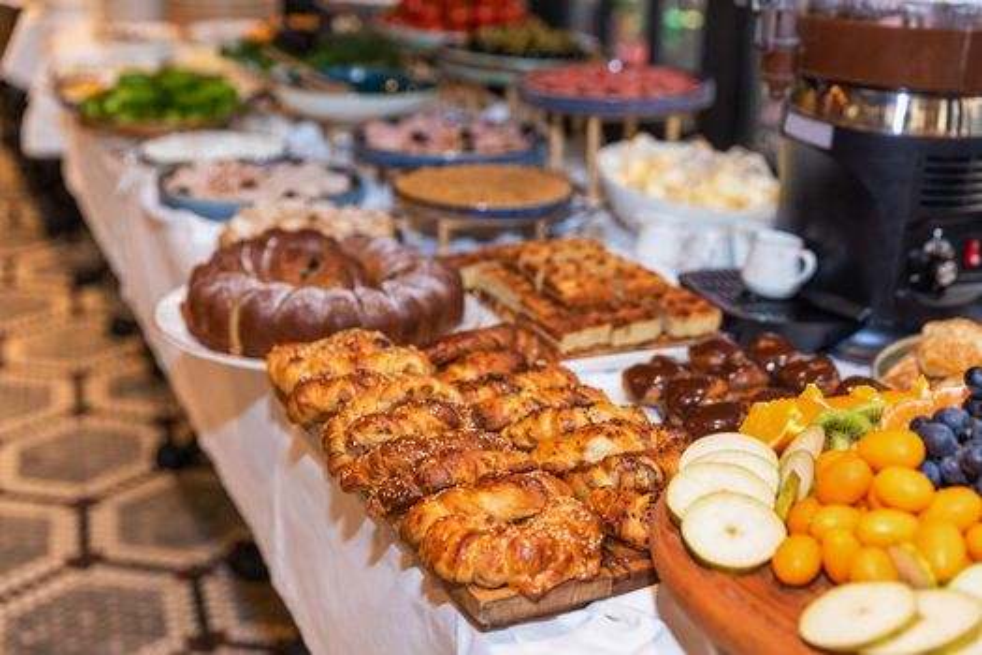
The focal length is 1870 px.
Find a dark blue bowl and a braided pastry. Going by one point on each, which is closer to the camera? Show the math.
Dark blue bowl: pixel (234, 206), depth ~ 210.7 cm
Braided pastry: pixel (517, 549), depth ~ 129.4 cm
Depths: 129.4 < 210.7
Closer: braided pastry
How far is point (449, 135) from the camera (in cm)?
232.8
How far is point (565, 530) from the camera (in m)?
1.315
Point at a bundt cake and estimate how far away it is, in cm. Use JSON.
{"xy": [317, 292], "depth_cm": 168.0}
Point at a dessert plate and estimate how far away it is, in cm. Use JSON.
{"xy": [251, 363], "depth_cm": 166.0}
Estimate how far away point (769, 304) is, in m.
1.747
